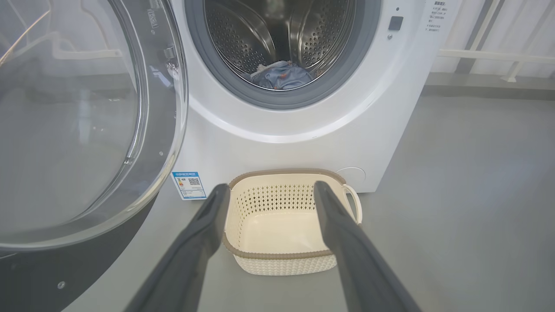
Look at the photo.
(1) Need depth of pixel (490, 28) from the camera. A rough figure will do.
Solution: 109 cm
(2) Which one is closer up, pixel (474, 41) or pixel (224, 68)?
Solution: pixel (224, 68)
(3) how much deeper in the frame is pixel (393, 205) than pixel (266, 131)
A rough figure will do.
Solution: 12 cm
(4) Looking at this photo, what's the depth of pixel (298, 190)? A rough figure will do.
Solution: 53 cm
